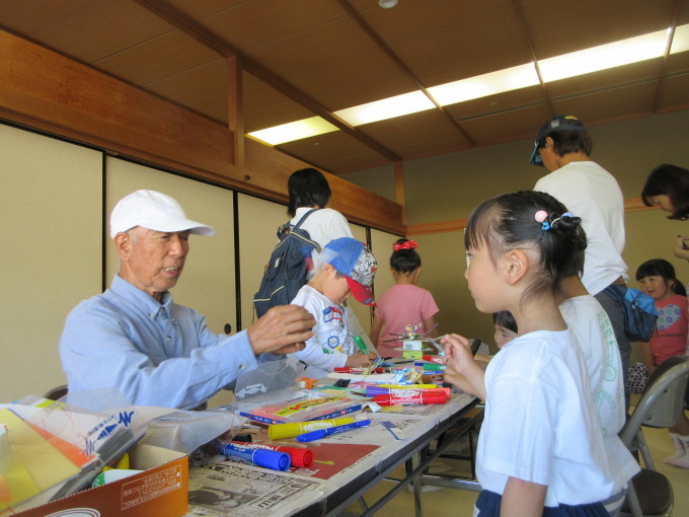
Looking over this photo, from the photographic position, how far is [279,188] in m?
3.64

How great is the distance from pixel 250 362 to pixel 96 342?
35 cm

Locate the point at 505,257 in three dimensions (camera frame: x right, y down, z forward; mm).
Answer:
(336, -1, 1004)

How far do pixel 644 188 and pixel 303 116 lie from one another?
10.3 ft

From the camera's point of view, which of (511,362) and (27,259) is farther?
(27,259)

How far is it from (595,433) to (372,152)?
518 cm

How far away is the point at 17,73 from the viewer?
2.08 meters

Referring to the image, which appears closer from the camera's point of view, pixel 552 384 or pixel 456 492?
pixel 552 384

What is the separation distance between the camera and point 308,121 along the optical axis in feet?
15.6

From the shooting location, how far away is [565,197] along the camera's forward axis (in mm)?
1796

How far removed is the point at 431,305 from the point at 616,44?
2509 mm

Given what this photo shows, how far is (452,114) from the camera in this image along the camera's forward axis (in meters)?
4.83

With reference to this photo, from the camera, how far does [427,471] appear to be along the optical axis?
2.64 meters

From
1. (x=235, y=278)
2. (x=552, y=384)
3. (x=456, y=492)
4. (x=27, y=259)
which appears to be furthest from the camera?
(x=235, y=278)

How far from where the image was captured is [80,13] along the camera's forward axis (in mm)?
2986

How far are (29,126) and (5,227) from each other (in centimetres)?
47

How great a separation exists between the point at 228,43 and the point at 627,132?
4184 millimetres

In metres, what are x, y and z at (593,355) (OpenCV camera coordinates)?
(0.61, 0.24, 1.18)

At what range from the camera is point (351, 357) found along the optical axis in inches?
78.3

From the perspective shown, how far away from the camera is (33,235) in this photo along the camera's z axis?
7.00 ft

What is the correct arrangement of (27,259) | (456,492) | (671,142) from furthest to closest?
1. (671,142)
2. (456,492)
3. (27,259)

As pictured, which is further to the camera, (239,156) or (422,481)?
(239,156)

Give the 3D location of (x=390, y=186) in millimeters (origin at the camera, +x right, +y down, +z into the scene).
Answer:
(612, -961, 6367)
